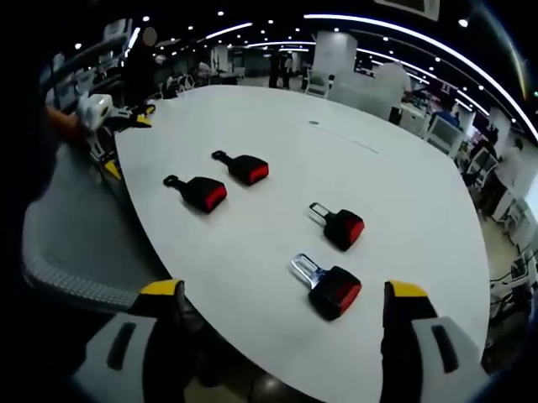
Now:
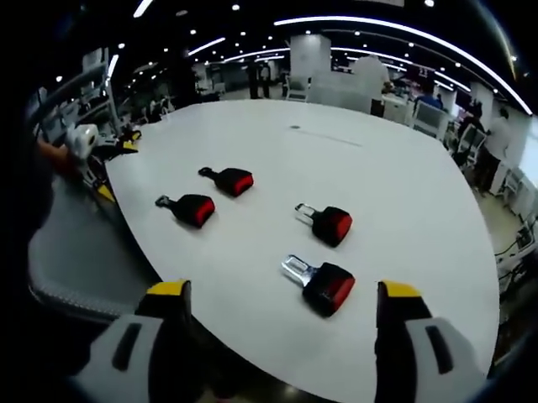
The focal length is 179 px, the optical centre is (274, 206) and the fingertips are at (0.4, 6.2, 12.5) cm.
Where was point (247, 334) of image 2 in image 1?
[248, 330]
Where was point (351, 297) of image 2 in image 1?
[357, 303]
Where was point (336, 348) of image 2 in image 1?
[336, 351]
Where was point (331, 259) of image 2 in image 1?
[341, 263]
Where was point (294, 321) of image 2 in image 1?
[298, 323]
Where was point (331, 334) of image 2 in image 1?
[333, 338]
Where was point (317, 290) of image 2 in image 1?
[324, 293]
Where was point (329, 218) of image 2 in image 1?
[343, 222]
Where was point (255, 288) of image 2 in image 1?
[262, 284]
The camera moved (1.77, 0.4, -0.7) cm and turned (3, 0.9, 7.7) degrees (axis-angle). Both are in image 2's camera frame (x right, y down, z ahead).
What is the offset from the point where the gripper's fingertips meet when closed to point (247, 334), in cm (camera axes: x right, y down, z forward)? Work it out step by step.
Same point in image 1: (248, 330)
Lens distortion: too large to triangulate
Estimated depth: about 15.2 cm
Right of the camera: about -2.9 cm
Down from the camera: about 13.7 cm
Offset = (right, down, depth) - fingertips = (-2.9, 13.7, 15.2) - (0.4, 6.2, 12.5) = (-3.3, 7.5, 2.7) cm
Between the fingers? no
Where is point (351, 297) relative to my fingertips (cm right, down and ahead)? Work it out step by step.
Same point in image 1: (357, 303)
Lens distortion: too large to triangulate
Estimated depth: about 17.8 cm
Right of the camera: about 9.2 cm
Down from the camera: about 10.9 cm
Offset = (right, down, depth) - fingertips = (9.2, 10.9, 17.8) - (0.4, 6.2, 12.5) = (8.8, 4.7, 5.3) cm
Between the fingers? no
